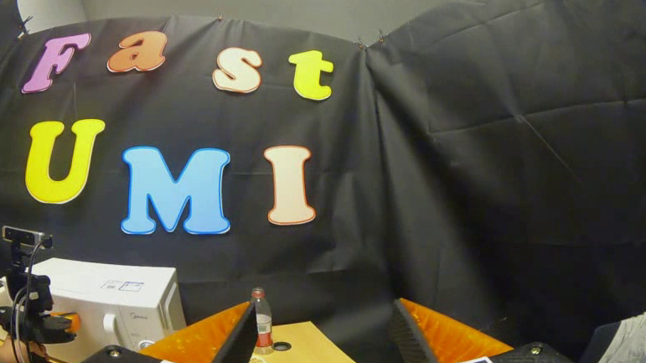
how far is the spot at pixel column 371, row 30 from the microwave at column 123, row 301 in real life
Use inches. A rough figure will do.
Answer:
62 inches
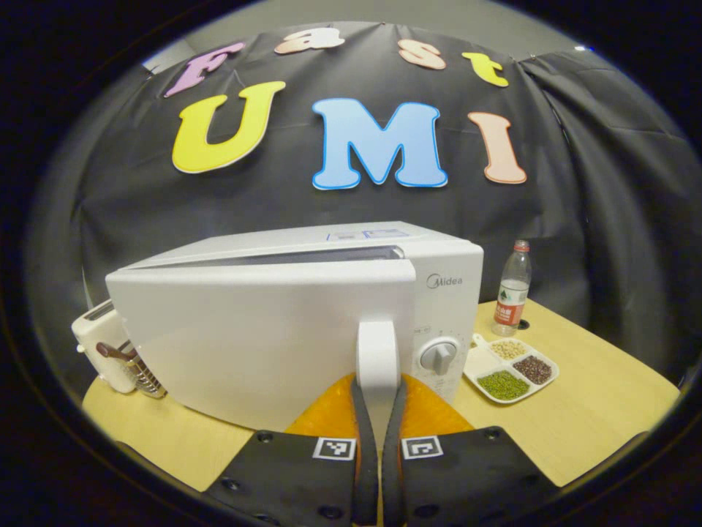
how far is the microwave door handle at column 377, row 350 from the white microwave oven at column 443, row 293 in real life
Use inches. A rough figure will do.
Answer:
4 inches
